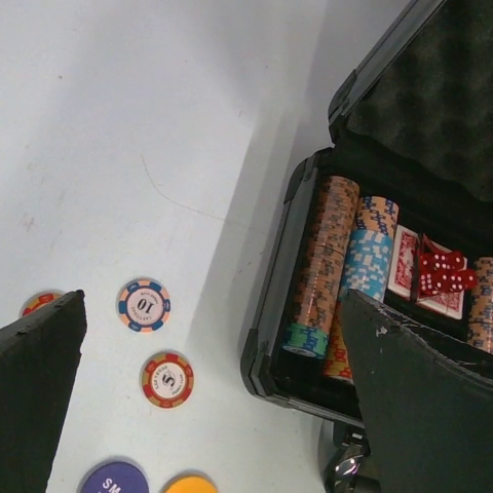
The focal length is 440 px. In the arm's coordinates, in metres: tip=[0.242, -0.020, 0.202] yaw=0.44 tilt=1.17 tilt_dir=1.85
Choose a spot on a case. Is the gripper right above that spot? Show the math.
Case: at (489, 108)
Spot straight below the gripper: (122, 339)
Offset right in the image ≈ 0.261 m
Offset up in the image ≈ 0.177 m
Image right, in the arm's axes = (cos(yaw), sin(yaw)) = (cos(0.44), sin(0.44)) = (0.905, 0.426)
Image up, in the arm's axes = (-sin(yaw), cos(yaw)) = (-0.426, 0.905)
Move = offset right × image right + offset up × image up = 0.261 × (0.905, 0.426) + 0.177 × (-0.426, 0.905) = (0.161, 0.271) m
Target = tip + move = (0.242, -0.020) + (0.161, 0.271) = (0.403, 0.251) m
Length of the move = √(0.161² + 0.271²) = 0.315 m
Lined up (within 0.02 m)? 0.315 ≥ 0.02, so no
